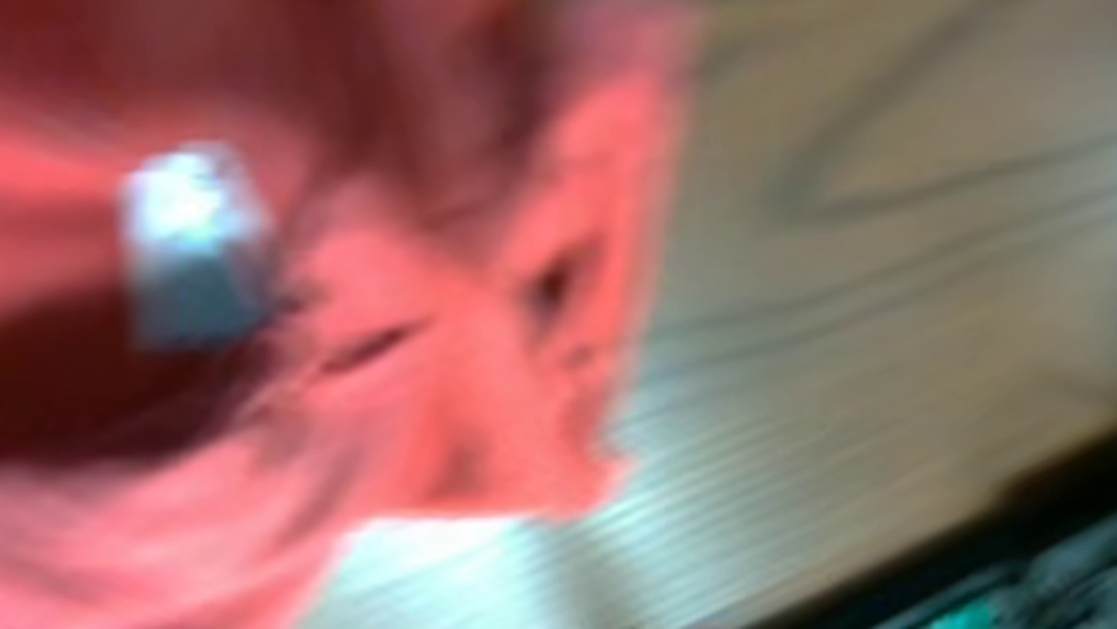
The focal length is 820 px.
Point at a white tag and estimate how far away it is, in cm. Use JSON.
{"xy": [195, 221], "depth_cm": 14.0}
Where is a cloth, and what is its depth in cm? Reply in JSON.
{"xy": [117, 493], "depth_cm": 14.0}
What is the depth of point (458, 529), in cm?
24.0
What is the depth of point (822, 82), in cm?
22.5
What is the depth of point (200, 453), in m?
0.14
